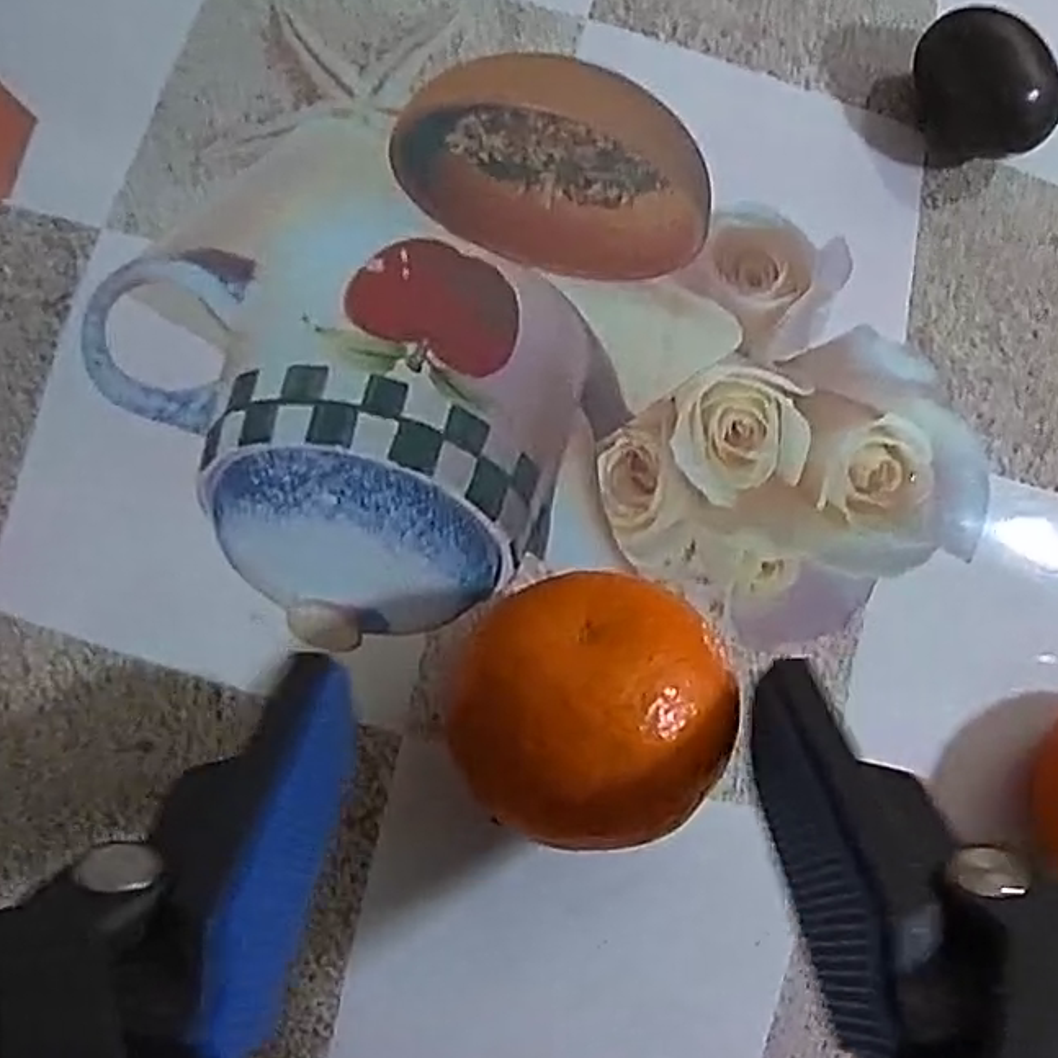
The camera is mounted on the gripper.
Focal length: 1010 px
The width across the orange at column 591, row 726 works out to 0.035m.
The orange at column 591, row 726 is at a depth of 0.113m.
